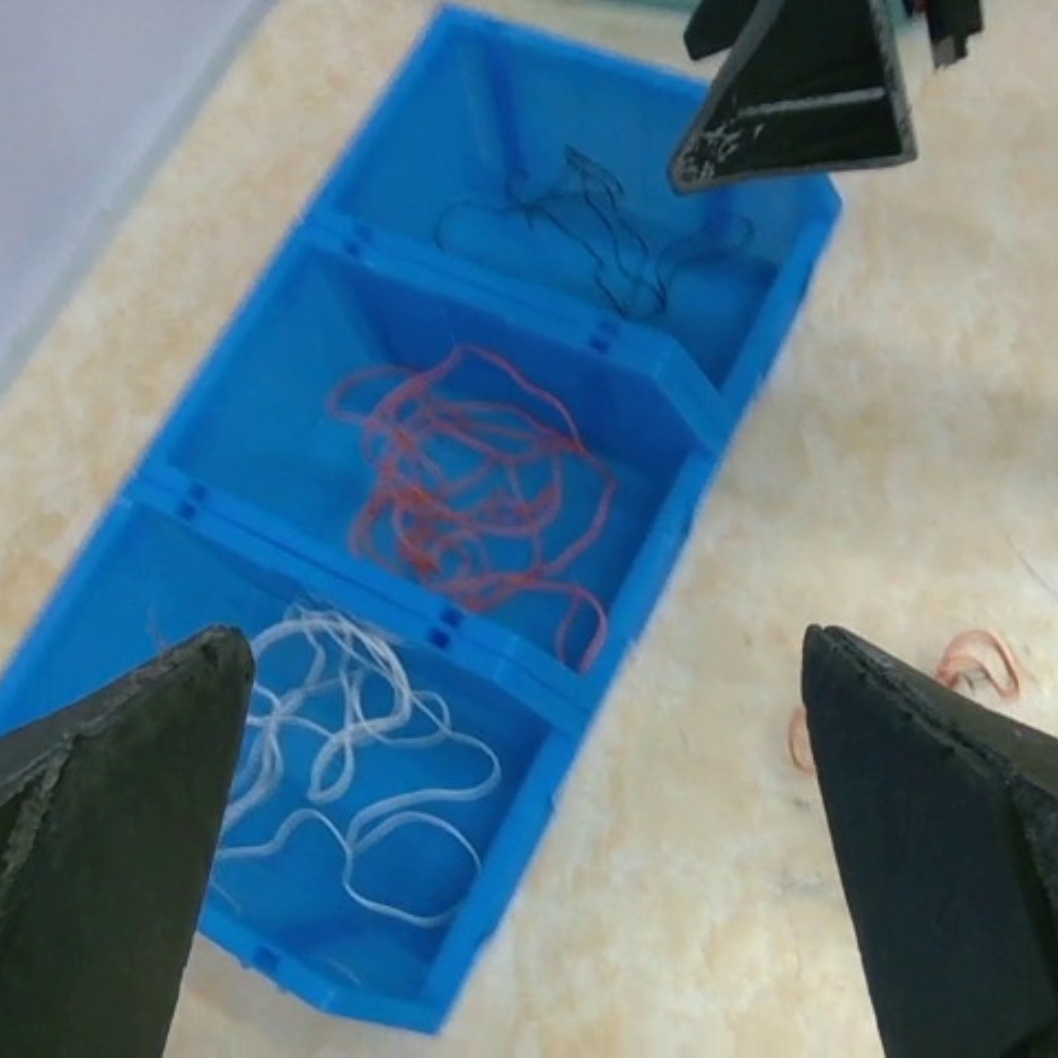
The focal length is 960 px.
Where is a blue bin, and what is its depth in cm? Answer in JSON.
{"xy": [503, 164], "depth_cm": 59.9}
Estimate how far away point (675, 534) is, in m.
0.47
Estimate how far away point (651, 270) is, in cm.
57.2
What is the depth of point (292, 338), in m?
0.50
